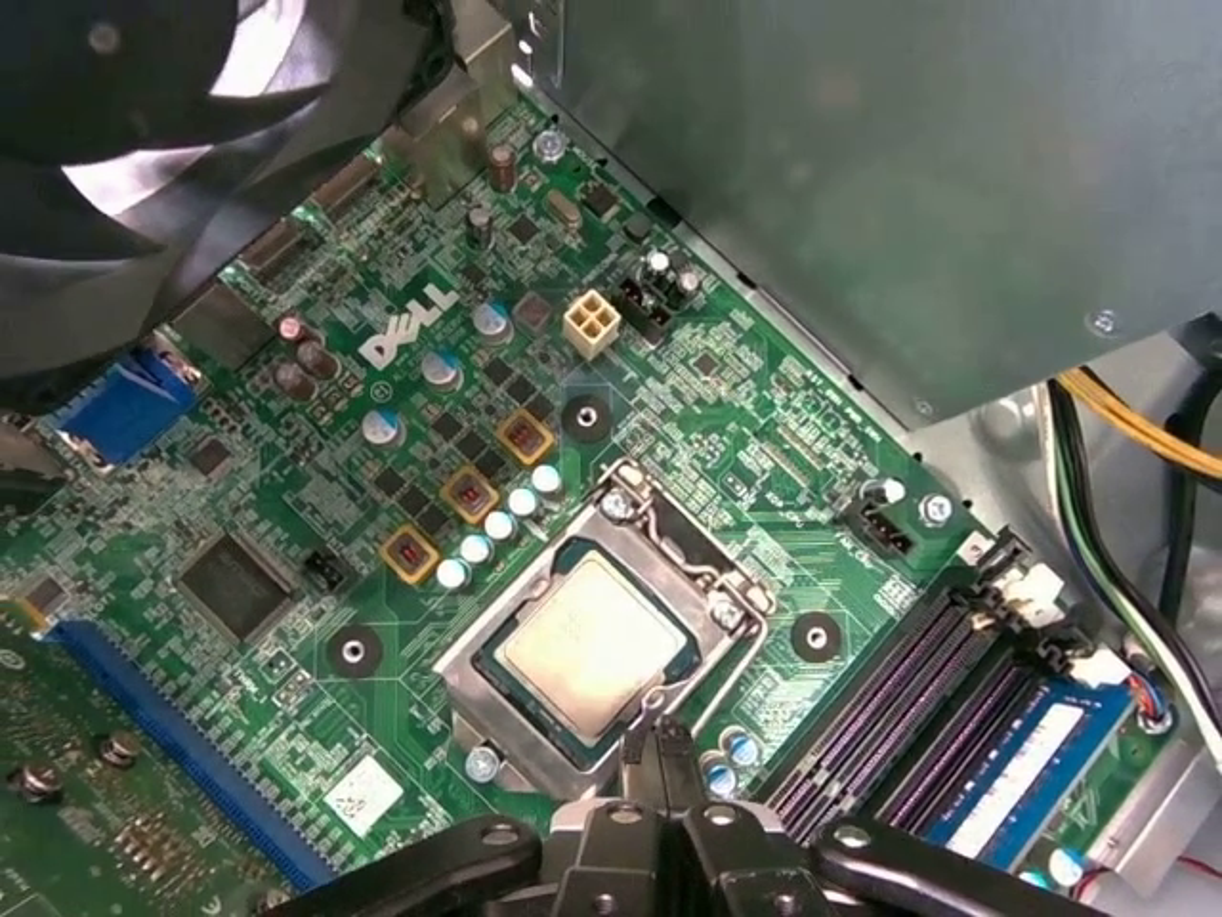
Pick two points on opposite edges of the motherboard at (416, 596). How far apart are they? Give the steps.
Real size ≈ 16.3 cm
Opposite edges: (223, 797), (724, 277)
Size in pixels = sqrt((724 - 223)^2 + (797 - 277)^2) = 722 px
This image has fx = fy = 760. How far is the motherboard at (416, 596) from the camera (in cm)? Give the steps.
Distance from the camera = focal length * real size / size in pixels = 760 * 16.3 / 722 = 17.2 cm
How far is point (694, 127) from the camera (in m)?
0.167
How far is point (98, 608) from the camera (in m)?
0.166
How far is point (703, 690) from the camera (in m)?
0.172
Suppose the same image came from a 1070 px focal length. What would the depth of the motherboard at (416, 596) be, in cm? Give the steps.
Distance from the camera = focal length * real size / size in pixels = 1070 * 16.3 / 722 = 24.2 cm
